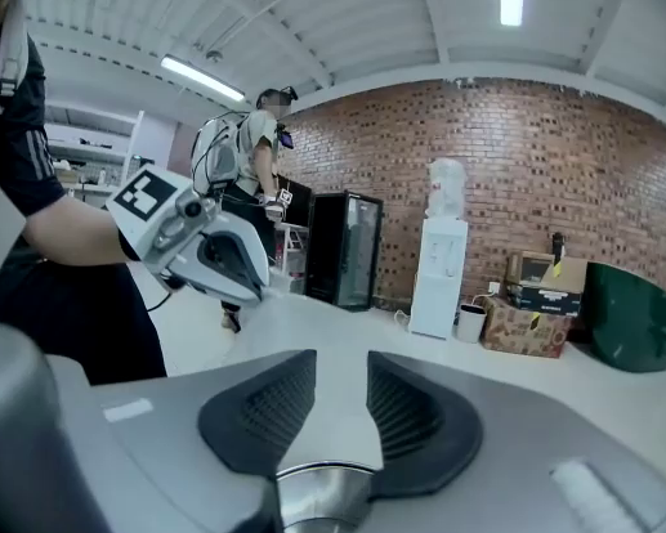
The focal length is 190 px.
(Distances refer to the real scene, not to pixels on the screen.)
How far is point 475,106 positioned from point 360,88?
1.321 m

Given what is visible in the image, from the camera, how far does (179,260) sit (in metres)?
0.166

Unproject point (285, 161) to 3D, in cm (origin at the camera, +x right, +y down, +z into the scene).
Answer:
(-64.2, -137.8, 233.8)

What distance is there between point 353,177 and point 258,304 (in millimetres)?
2003

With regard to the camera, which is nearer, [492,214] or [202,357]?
[202,357]

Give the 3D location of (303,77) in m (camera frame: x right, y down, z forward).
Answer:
(-0.430, -2.495, 1.930)

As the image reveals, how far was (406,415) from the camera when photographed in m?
0.072

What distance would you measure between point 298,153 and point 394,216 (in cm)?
149.2

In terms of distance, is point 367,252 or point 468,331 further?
point 367,252

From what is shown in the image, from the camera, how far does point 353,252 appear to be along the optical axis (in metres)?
1.689

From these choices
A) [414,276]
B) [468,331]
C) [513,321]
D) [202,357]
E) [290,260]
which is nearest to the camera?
[202,357]

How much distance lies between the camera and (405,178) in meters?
1.647

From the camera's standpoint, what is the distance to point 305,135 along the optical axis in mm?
2158

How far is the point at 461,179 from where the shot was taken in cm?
118.2

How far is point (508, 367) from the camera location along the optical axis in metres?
0.821

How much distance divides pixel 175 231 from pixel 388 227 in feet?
5.833

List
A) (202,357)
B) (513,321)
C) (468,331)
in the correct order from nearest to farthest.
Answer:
(202,357) < (513,321) < (468,331)

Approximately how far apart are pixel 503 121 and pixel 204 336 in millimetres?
2877

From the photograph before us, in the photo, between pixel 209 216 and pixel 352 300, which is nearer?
pixel 209 216

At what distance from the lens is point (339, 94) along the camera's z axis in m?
1.908

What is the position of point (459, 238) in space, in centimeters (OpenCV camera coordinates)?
(83.5, -17.8, 113.5)

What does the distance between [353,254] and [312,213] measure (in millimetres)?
552

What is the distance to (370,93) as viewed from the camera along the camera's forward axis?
172.0 centimetres
